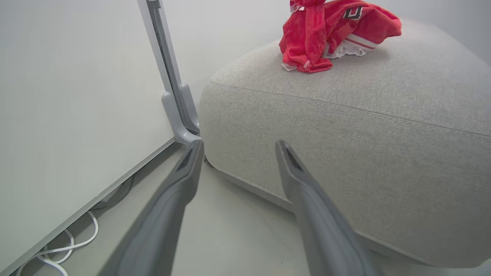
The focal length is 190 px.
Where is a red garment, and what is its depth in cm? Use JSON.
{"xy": [319, 25], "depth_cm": 27.1}
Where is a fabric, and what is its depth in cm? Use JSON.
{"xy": [381, 120], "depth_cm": 23.8}
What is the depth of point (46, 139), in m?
0.368
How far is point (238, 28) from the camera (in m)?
0.828
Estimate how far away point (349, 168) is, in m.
0.270
